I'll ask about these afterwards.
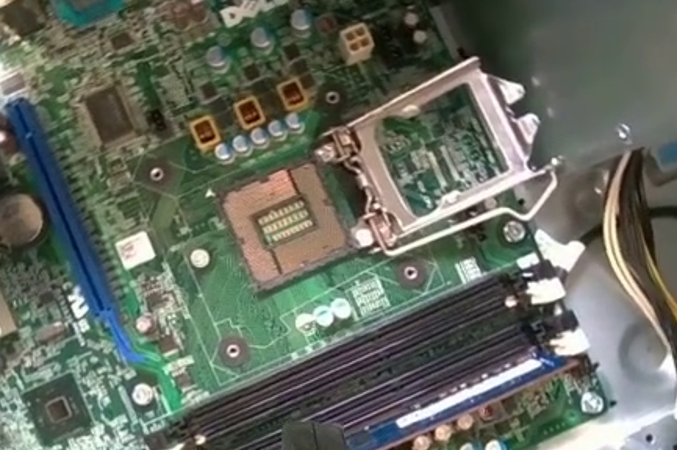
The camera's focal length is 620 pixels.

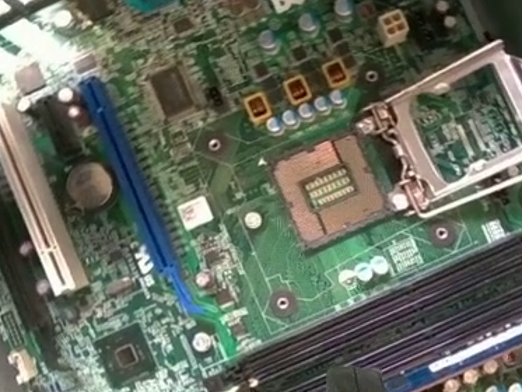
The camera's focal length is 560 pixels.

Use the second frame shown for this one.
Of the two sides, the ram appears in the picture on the right.
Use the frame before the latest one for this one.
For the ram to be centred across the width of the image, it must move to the left.
